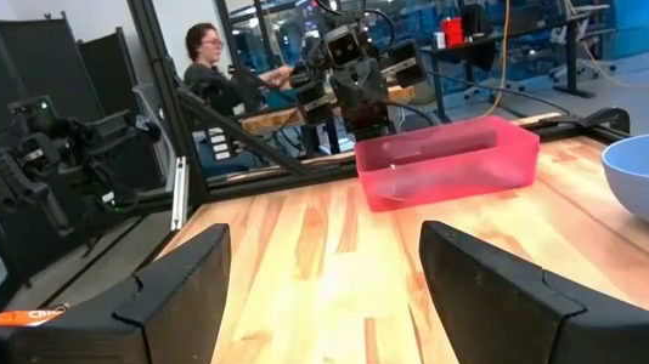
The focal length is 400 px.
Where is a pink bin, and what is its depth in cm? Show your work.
Location: (464, 159)
Edge pixels: (360, 179), (538, 145)
Apparent size = √((538 − 360)² + (179 − 145)²) = 181 px
Physical size ≈ 24.4 cm
Depth = focal length × physical size ÷ apparent size = 400 × 24.4 ÷ 181 = 53.9 cm
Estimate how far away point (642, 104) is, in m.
3.242
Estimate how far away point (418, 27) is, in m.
4.321
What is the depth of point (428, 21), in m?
4.295
